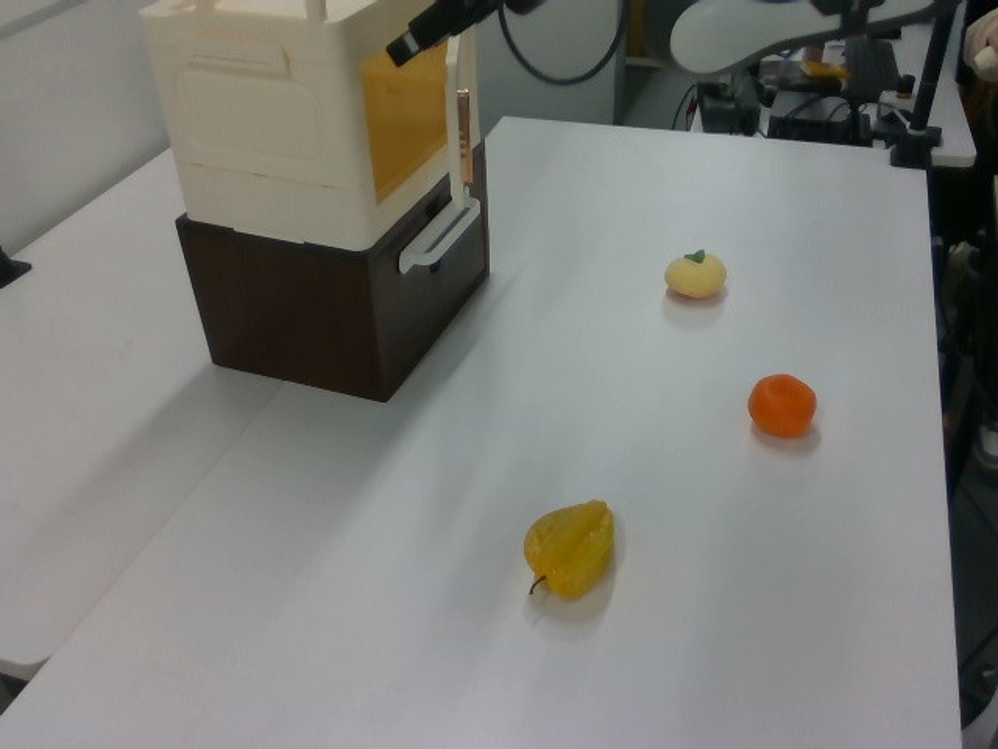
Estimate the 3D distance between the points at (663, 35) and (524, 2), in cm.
14.7
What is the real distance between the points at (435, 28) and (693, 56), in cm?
30.4
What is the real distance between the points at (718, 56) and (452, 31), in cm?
24.8
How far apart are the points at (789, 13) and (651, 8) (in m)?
0.109
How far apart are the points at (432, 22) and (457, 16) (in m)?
0.135
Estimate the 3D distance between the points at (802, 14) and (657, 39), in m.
0.114
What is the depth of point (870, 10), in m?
0.755
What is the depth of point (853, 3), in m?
0.749
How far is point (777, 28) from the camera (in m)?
0.760
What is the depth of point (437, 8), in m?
0.835
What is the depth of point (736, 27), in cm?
75.0
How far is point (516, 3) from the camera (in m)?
0.850
